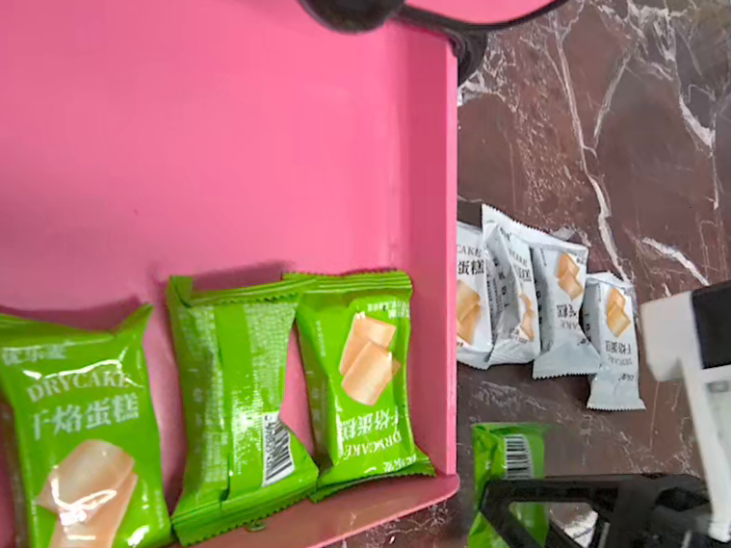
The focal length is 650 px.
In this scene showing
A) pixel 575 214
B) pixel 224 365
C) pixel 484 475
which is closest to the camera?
pixel 224 365

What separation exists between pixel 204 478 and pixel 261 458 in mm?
19

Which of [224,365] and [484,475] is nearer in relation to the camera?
[224,365]

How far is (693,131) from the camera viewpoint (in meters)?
0.612

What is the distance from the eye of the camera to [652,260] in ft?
1.668

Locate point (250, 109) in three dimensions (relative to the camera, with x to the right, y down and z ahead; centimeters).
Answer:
(-3.8, -5.0, 23.4)

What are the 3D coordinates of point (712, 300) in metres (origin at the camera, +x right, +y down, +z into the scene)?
(0.132, 0.010, 0.237)

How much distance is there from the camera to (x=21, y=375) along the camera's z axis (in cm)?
17.7

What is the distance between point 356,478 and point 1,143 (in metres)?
0.152

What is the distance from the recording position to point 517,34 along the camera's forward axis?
47.3 cm

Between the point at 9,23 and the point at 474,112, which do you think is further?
the point at 474,112

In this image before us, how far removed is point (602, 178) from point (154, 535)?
1.347 feet

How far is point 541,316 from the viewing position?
0.385 meters

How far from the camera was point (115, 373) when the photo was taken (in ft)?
0.633

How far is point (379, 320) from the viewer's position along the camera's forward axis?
0.251m

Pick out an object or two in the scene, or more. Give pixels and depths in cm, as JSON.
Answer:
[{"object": "pink drawer", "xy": [142, 176], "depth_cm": 21.2}]

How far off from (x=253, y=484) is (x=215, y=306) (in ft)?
0.187

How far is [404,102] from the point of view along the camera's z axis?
0.868ft
